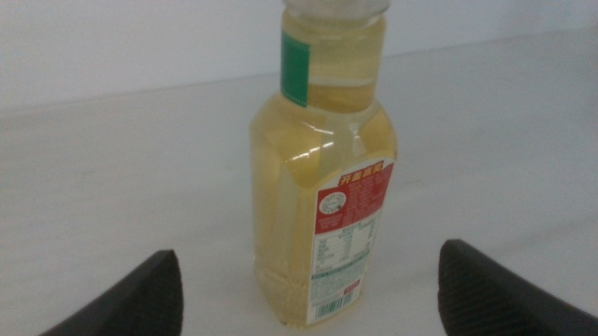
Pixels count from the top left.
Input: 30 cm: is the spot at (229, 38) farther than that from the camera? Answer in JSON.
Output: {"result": true}
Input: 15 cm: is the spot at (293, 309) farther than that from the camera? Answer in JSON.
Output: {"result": true}
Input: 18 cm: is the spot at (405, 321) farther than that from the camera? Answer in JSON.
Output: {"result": true}
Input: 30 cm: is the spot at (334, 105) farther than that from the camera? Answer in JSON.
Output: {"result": false}
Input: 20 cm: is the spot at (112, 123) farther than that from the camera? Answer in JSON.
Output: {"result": true}
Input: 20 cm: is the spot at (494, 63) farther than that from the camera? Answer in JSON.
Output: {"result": true}
